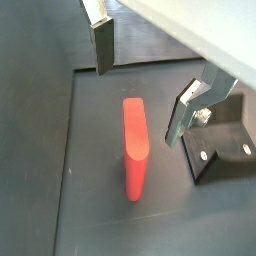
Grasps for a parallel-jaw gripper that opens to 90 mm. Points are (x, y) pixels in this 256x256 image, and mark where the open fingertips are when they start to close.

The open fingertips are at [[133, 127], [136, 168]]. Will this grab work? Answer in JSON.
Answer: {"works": false, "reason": "too_narrow"}

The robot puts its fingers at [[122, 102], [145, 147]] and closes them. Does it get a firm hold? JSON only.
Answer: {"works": false, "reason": "finger_hits_object"}

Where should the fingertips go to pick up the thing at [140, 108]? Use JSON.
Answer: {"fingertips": [[115, 146], [152, 144]]}

